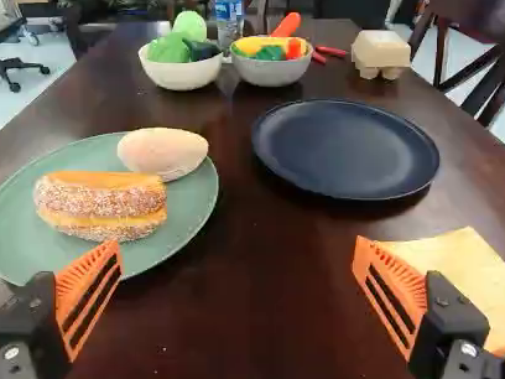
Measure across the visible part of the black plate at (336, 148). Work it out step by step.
Real size ≈ 24.8 cm
Edges: (253, 138), (438, 161)
Size in pixels = √((438 - 253)² + (161 - 138)²) = 186 px
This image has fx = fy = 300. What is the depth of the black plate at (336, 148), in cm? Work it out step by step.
Depth = focal length × real size / size in pixels = 300 × 24.8 / 186 = 40.0 cm
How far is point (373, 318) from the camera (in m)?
0.24
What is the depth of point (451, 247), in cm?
27.5
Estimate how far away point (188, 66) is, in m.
0.53
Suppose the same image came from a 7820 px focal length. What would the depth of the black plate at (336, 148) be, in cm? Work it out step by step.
Depth = focal length × real size / size in pixels = 7820 × 24.8 / 186 = 1042.7 cm
